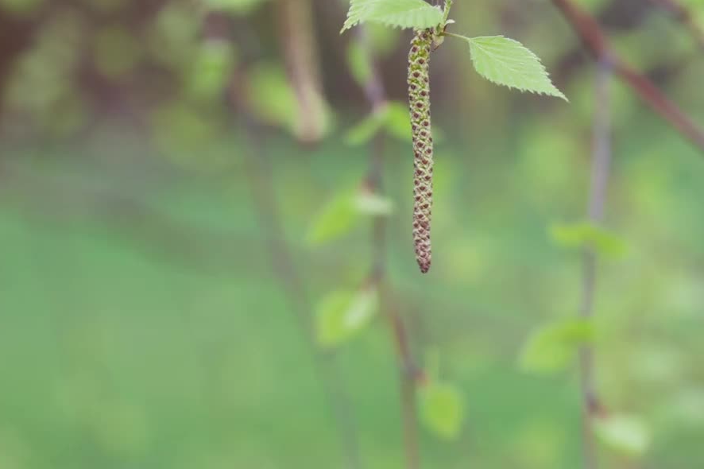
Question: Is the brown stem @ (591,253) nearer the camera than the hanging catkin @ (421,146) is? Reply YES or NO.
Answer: NO

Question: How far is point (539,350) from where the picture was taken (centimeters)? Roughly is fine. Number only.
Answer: 49

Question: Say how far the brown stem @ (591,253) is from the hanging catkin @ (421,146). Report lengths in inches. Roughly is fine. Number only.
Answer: 8

